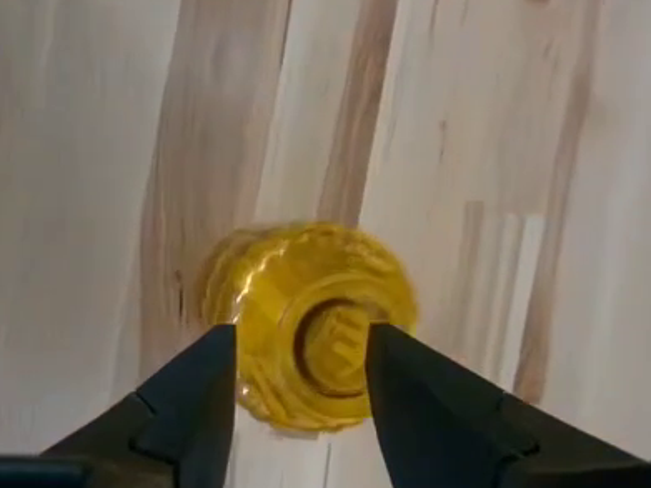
[request] how much up/down does the arm need to go, in the tool frame, to face the yellow vase at (302, 282) straight on
[reply] up 4 mm
[request] Would moving the gripper 10 mm in its pointing direction leave it still before the yellow vase at (302, 282)?
A) Yes
B) No
[reply] A) Yes
